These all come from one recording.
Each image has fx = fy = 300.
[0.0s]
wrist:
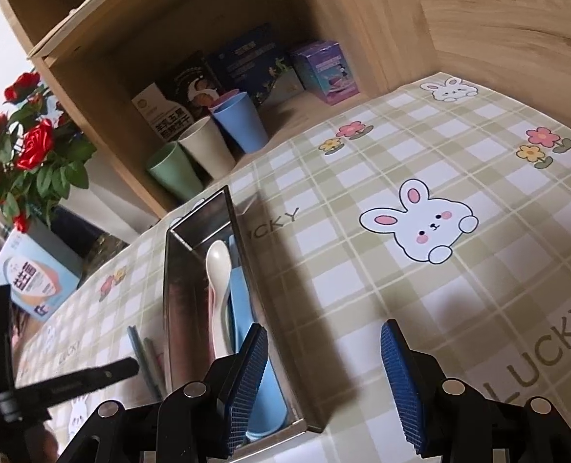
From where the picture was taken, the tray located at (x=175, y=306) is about 0.262 m away.
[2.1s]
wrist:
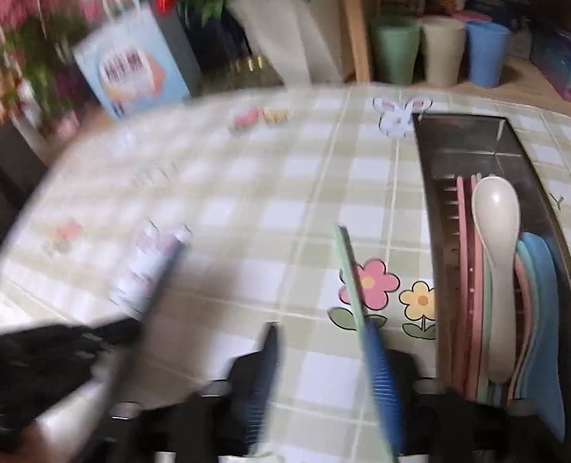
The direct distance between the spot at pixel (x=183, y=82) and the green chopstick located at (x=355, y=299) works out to 0.561 m.
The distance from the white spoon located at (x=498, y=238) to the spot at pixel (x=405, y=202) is 0.084 m.
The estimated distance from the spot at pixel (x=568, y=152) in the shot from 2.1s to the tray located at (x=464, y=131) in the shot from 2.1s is 0.152 m.
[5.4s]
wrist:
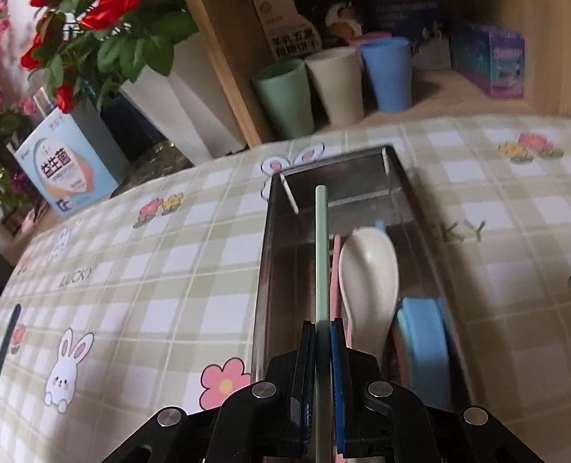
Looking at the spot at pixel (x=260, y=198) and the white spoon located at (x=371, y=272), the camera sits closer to the white spoon located at (x=371, y=272).
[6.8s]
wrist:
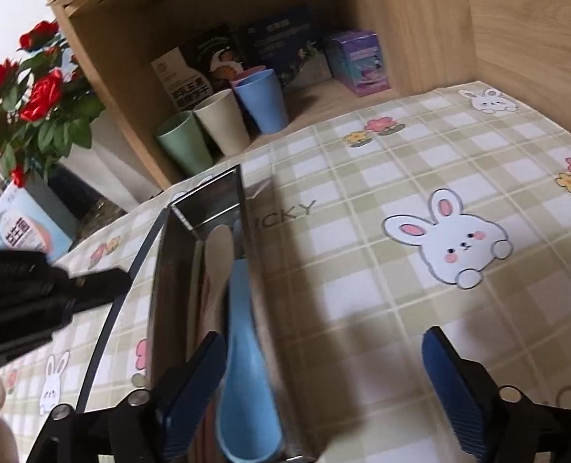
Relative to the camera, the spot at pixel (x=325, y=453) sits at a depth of 0.132 m.
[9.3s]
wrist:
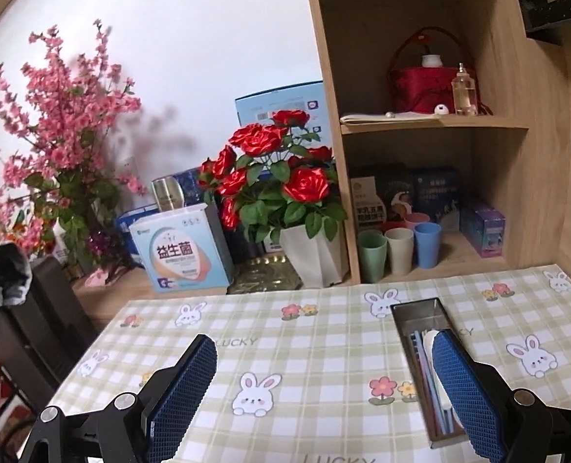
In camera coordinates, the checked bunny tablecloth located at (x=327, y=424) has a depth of 0.361 m.
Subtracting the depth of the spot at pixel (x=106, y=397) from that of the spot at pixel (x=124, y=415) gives -0.407 m.
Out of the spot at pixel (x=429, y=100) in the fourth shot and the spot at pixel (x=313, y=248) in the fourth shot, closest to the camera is the spot at pixel (x=313, y=248) in the fourth shot.
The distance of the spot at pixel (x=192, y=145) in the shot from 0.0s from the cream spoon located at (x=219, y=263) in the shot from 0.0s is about 0.296 m.
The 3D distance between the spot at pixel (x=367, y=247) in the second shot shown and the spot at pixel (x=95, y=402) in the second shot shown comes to 0.267 m.
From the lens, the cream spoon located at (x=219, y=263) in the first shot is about 0.283 m away.
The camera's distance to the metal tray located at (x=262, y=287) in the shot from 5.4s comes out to 0.159 m.
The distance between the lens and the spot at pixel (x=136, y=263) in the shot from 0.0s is 0.444 m.
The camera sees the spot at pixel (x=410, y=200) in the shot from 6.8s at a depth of 0.244 m.
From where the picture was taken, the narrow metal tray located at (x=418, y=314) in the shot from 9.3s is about 0.514 m away.
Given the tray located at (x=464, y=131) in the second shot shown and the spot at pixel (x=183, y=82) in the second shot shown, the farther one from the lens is the spot at pixel (x=183, y=82) in the second shot shown.
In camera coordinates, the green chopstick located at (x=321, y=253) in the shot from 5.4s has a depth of 0.143 m.
